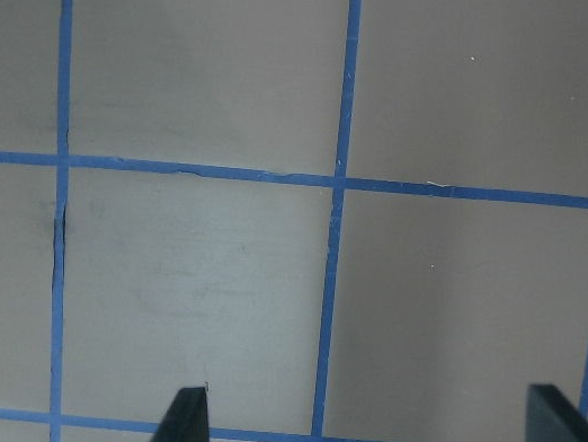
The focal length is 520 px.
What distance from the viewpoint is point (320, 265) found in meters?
0.46

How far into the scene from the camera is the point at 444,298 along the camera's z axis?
18.08 inches

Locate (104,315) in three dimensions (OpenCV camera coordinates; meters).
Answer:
(-0.170, 0.084, 0.481)

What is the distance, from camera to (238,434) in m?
0.49

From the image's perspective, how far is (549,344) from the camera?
459mm

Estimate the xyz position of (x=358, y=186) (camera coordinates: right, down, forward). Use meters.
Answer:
(0.056, -0.030, 0.451)

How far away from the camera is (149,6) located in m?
0.44

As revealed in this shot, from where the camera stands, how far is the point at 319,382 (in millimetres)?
477

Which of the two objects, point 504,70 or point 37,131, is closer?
point 504,70

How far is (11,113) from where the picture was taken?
0.46m

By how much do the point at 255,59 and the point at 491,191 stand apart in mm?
232

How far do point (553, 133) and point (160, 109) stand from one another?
337 millimetres

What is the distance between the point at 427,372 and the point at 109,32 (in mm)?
405

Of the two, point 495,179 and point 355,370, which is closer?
point 495,179

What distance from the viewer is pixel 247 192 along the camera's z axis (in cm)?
45.8

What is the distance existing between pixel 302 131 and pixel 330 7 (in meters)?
0.10

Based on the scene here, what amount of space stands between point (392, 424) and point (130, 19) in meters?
0.42

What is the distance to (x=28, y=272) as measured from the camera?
0.48 metres

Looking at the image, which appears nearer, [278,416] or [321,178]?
[321,178]

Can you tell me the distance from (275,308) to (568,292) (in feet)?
0.85

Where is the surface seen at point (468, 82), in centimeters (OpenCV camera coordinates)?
(14.7, -11.7, 43.3)
